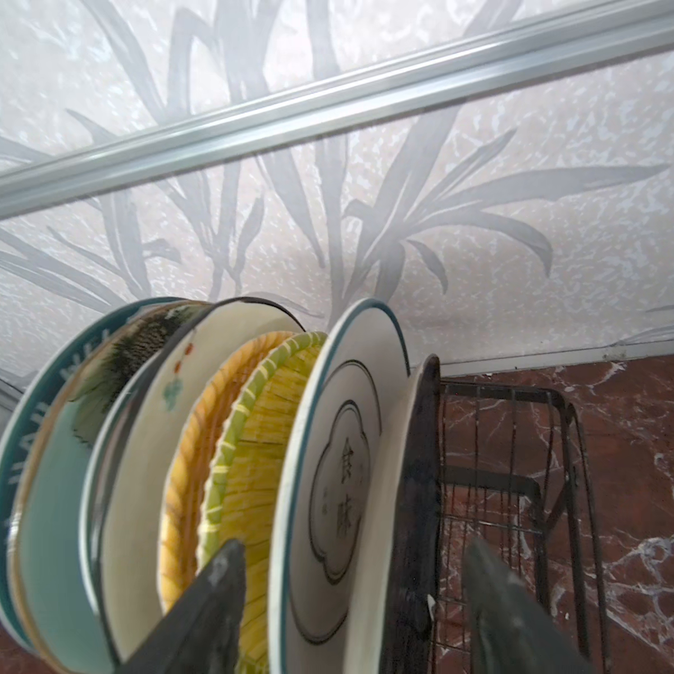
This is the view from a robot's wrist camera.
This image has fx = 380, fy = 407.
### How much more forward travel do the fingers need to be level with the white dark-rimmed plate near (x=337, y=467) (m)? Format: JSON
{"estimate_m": 0.088}

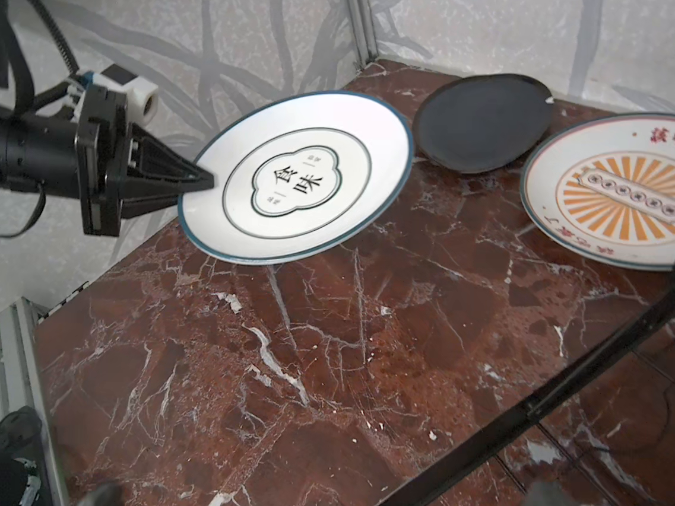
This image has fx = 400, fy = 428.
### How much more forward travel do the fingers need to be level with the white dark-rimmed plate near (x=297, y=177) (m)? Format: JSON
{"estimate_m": 0.279}

